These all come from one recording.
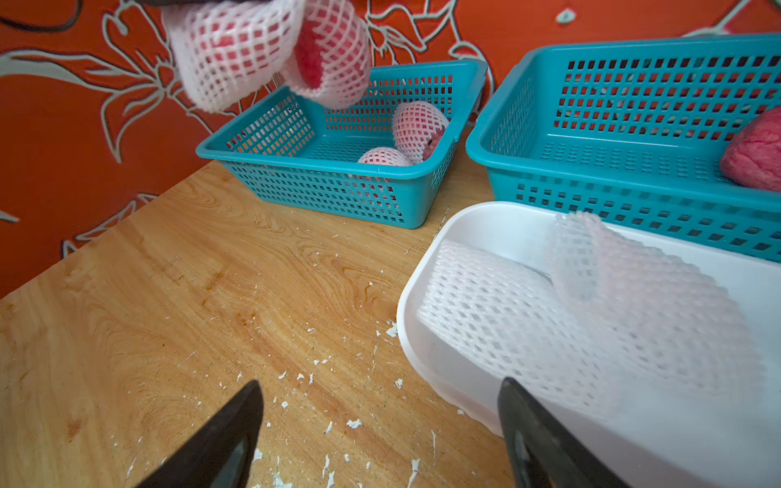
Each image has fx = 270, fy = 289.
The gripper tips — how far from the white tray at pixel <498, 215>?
The white tray at pixel <498, 215> lies roughly 19.9 cm from the fingertips.
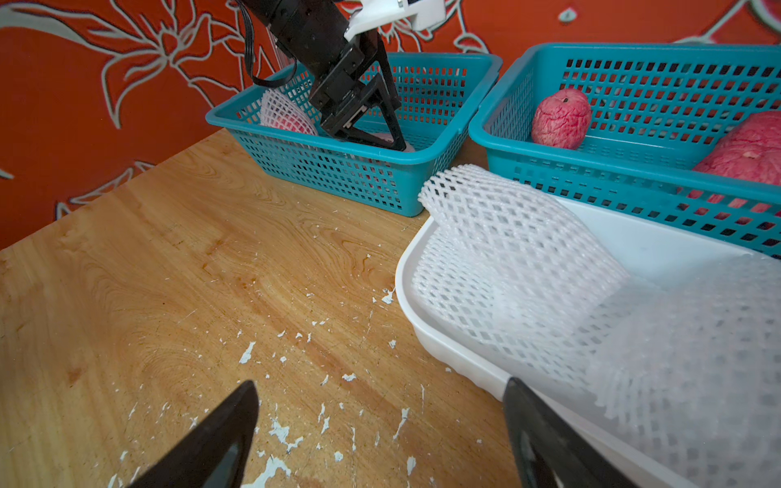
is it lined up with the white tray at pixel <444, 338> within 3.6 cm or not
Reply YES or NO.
NO.
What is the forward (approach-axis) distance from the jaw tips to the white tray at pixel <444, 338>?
Along the tool axis, the white tray at pixel <444, 338> sits beyond the tool tip by 6.5 cm.
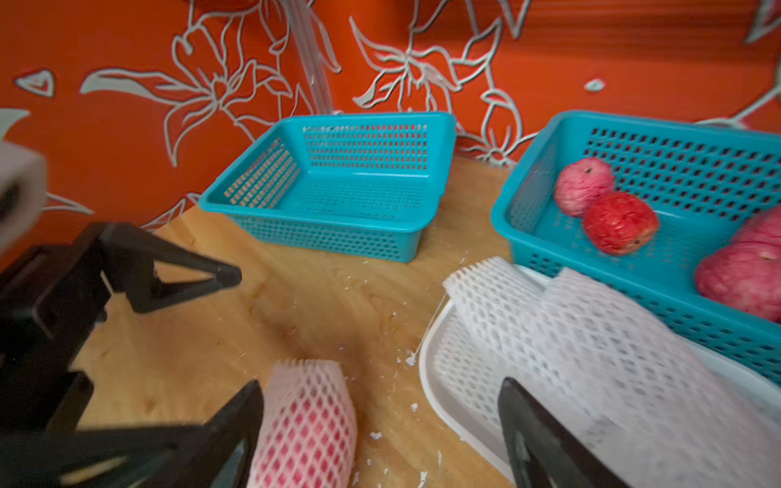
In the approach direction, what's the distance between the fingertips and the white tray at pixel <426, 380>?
Ignoring sideways offset, the white tray at pixel <426, 380> is ahead of the fingertips along the tool axis by 9.4 cm.
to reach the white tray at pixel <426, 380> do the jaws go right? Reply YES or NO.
YES.
